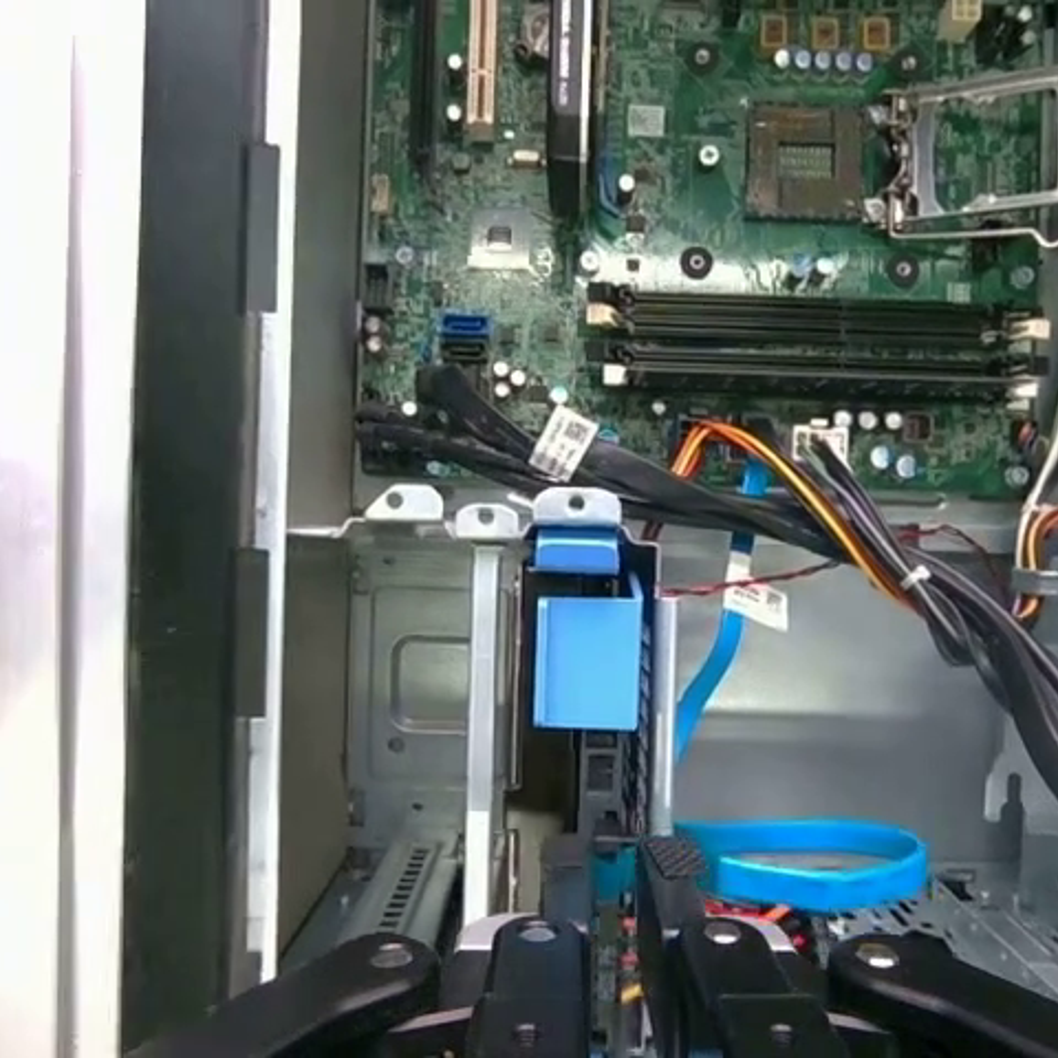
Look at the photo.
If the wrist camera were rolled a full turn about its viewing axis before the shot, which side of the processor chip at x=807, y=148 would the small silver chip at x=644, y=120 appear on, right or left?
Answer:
left
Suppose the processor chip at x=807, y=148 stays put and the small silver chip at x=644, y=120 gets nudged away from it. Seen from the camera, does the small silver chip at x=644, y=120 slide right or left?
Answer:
left
